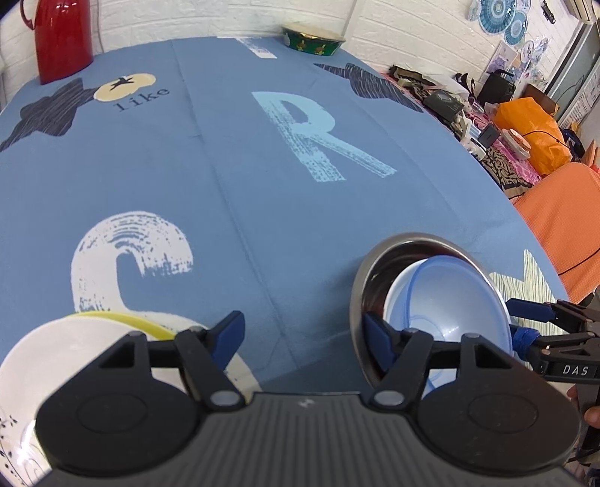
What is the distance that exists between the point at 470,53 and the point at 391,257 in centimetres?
126.6

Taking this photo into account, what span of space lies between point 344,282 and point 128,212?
18.7 centimetres

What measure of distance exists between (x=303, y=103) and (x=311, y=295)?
29.0cm

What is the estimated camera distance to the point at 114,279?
0.538 ft

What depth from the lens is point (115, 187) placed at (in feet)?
0.673

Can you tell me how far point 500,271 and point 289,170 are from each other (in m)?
0.269

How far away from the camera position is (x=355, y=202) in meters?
0.267

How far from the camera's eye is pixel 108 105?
0.893 feet

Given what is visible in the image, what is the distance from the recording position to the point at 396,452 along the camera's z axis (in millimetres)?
41

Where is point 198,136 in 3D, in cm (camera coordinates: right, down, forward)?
(-12.0, -12.1, 26.8)

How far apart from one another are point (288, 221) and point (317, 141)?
0.132m

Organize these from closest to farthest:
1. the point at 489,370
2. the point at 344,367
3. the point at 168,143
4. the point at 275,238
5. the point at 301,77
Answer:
the point at 489,370, the point at 344,367, the point at 275,238, the point at 168,143, the point at 301,77

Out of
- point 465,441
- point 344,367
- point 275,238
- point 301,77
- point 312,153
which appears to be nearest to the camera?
point 465,441

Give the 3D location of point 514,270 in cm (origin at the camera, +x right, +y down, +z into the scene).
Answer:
(26.1, 2.7, 28.7)

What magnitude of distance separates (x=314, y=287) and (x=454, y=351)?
12.7cm

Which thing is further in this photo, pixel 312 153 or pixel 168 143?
pixel 312 153

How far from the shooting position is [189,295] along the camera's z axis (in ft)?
0.575

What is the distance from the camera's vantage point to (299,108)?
35.0cm

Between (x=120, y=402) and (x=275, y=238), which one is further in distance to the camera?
(x=275, y=238)

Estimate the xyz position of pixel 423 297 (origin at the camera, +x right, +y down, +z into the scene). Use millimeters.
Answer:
(75, 32, 173)

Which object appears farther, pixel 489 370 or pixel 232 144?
pixel 232 144

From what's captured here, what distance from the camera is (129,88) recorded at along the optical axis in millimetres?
304

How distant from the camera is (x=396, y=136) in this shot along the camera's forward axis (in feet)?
1.233
